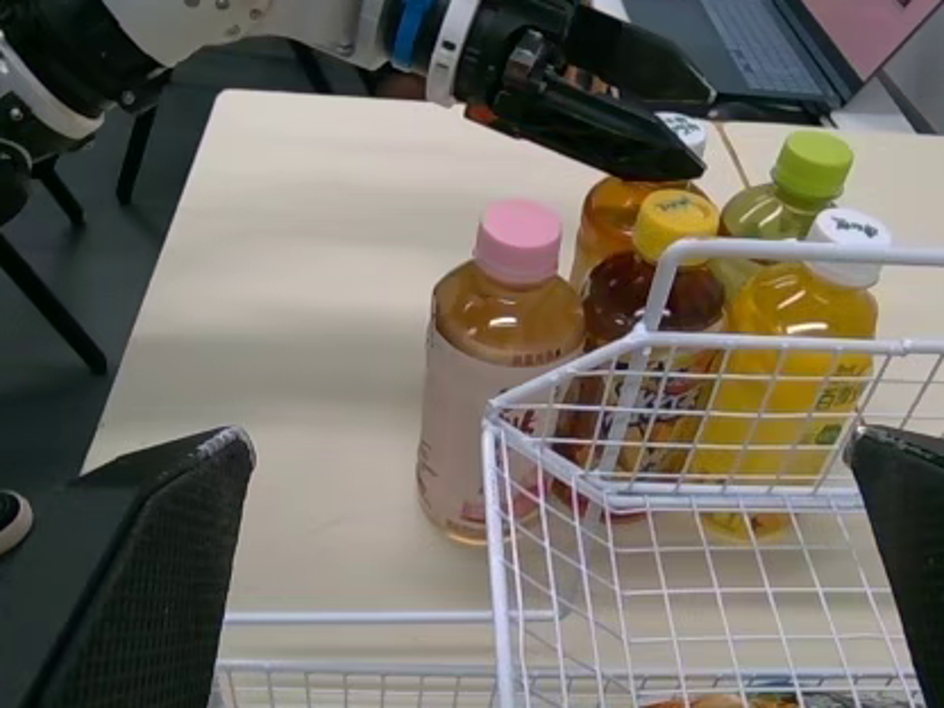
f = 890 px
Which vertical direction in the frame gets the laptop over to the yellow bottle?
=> down
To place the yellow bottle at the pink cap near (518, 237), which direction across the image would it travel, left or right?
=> left
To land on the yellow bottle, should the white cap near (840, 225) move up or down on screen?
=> down
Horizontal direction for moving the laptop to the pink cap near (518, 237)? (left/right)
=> left
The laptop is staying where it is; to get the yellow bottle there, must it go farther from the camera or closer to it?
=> farther
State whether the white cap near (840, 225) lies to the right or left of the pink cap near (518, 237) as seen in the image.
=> right
